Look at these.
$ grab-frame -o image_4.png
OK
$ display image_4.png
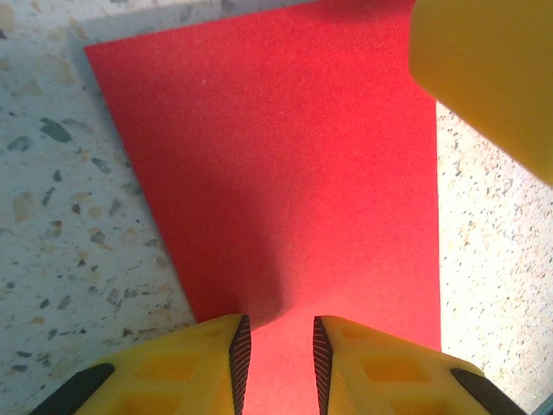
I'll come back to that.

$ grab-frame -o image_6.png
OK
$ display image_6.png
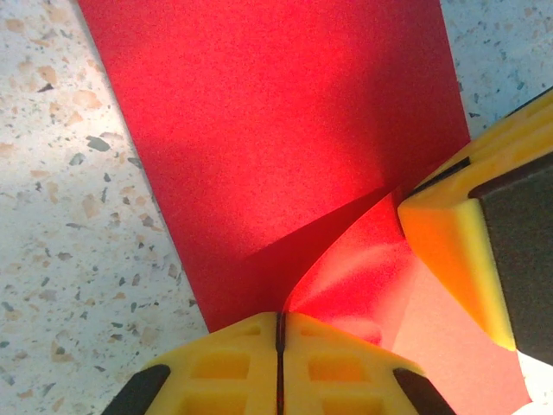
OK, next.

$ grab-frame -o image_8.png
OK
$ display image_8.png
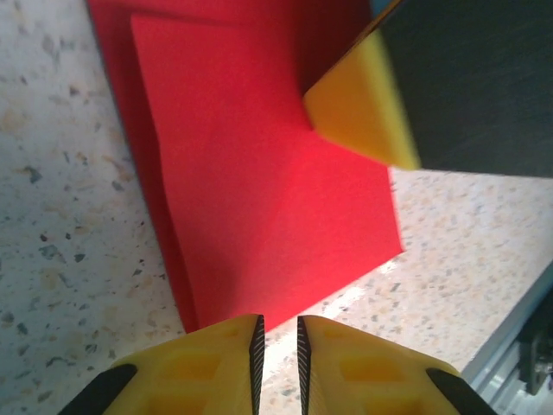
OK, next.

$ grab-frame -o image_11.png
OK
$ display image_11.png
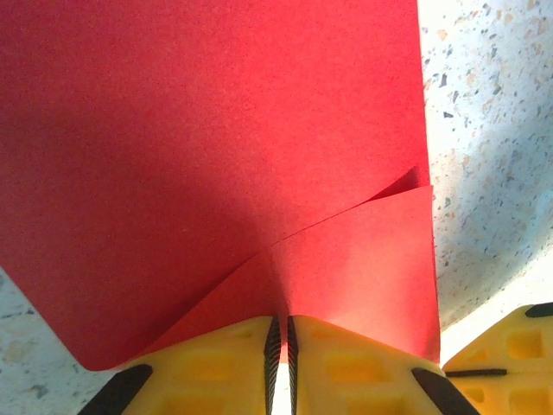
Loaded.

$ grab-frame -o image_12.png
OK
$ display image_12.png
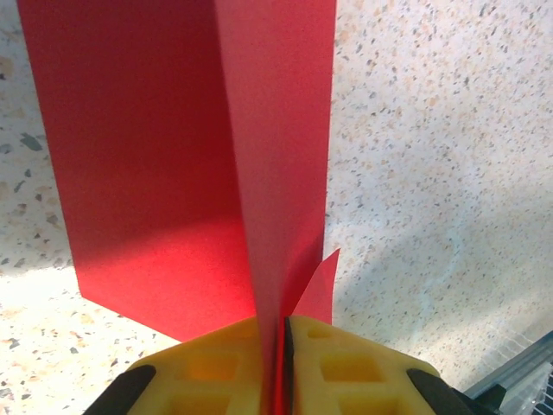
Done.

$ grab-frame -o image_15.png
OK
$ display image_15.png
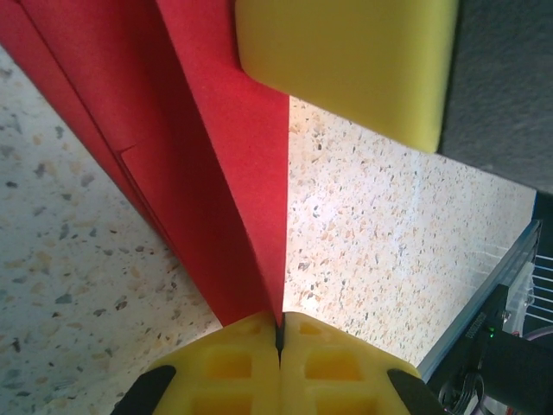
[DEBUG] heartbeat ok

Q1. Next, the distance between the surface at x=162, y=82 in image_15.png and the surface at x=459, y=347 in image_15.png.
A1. around 13.0in

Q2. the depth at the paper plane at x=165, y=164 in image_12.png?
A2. around 3.8in

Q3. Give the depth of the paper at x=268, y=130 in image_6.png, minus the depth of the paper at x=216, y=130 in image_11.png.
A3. 0.8in

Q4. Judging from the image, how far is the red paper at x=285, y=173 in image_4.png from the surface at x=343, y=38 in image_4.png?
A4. around 1.5in

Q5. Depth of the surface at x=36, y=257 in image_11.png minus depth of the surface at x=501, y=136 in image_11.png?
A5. around -1.9in

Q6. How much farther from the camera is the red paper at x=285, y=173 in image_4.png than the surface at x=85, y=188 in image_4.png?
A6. around 0.9in

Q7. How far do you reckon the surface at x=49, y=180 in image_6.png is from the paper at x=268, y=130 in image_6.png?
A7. around 2.1in

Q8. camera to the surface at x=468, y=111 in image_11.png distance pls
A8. around 3.9in

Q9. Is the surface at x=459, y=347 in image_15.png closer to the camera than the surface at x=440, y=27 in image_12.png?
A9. no

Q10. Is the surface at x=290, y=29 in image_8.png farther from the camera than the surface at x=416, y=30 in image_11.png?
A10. yes

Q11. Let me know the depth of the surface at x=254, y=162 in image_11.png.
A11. around 2.9in

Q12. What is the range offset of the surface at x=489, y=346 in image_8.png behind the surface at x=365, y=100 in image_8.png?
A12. around 6.1in

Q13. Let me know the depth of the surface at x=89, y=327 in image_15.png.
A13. around 3.0in

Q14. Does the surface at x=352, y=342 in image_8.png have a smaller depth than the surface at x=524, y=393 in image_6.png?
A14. yes

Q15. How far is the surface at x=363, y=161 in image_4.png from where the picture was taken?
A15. around 4.0in

